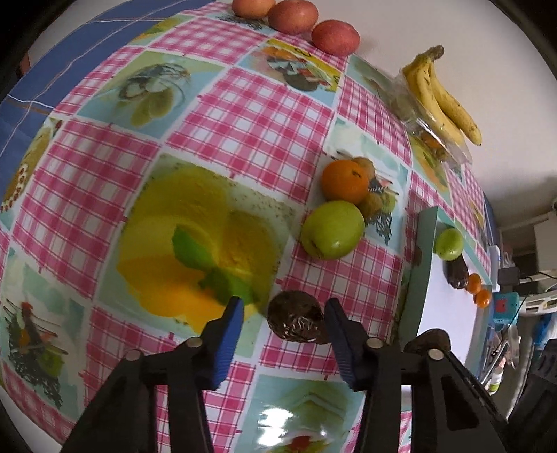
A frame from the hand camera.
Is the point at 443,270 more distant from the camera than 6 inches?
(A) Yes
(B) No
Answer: (A) Yes
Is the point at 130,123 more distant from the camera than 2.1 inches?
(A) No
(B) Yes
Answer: (B) Yes
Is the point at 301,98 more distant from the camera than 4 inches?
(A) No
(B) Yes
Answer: (B) Yes
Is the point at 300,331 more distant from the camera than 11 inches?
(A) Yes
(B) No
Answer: (B) No
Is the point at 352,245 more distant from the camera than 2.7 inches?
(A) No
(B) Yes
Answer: (B) Yes
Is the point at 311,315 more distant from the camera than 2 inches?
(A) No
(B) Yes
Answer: (B) Yes
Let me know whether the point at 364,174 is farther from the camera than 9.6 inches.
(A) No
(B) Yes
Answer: (A) No
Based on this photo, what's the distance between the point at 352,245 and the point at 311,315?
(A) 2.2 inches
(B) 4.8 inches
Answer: (A) 2.2 inches
